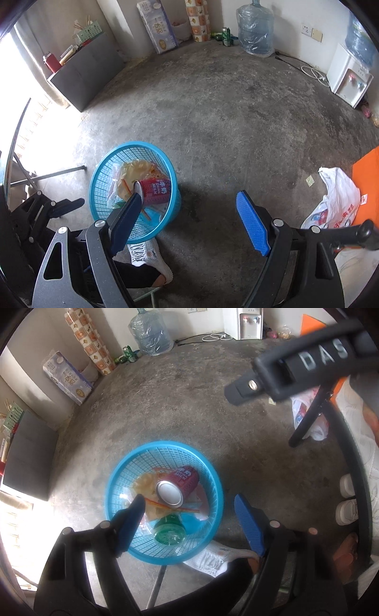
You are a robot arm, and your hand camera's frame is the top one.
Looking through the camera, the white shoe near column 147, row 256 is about 349 mm away.
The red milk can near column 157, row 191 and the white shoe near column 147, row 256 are 233 mm apart.
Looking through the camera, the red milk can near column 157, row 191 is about 308 mm away.
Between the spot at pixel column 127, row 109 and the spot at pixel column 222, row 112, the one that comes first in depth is the spot at pixel column 222, row 112.
